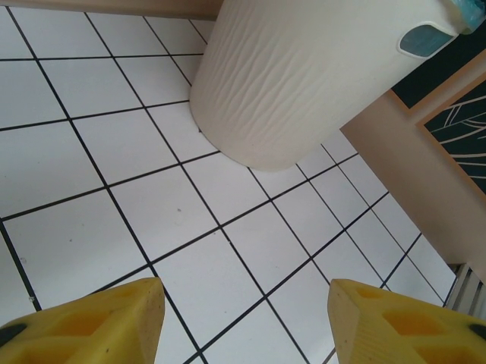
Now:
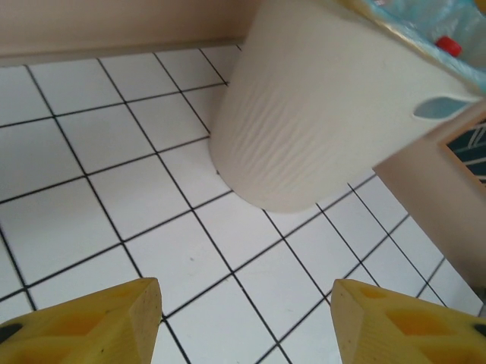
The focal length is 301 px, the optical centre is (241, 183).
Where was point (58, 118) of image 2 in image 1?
[40, 61]
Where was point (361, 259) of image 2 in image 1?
[344, 227]
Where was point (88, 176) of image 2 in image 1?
[72, 120]
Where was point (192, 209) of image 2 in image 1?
[180, 163]
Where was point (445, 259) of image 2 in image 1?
[421, 234]
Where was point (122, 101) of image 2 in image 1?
[110, 56]
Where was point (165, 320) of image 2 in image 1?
[151, 265]
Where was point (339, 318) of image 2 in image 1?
on the gripper
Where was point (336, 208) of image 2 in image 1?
[320, 178]
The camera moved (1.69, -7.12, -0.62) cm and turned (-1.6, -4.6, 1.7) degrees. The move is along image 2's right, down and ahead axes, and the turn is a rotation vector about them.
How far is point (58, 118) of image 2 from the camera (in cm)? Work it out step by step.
Same point in image 1: (40, 61)
Lens distortion: small
With the camera's turn undone = (40, 61) rotated by (1.6, 4.6, -1.7) degrees = (68, 63)
Disparity in y = 63 - 118 = -55 px
Pixels from centre = 63 - 183 = -120 px
Depth = (focal length * move down - pixels from centre * move ahead) / disparity = (301 * (-7.12) - (-120) * (-0.62)) / (-55) = (-2143.12 - 74.4) / (-55) = -2217.52 / (-55) = 40.3 cm
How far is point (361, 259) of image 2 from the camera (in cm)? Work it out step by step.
Same point in image 1: (344, 227)
Lens distortion: small
With the camera's turn undone = (344, 227) rotated by (1.6, 4.6, -1.7) degrees = (373, 216)
Disparity in y = 216 - 259 = -43 px
Pixels from centre = 216 - 183 = 33 px
Depth = (focal length * move down - pixels from centre * move ahead) / disparity = (301 * (-7.12) - 33 * (-0.62)) / (-43) = (-2143.12 - (-20.46)) / (-43) = -2122.66 / (-43) = 49.4 cm
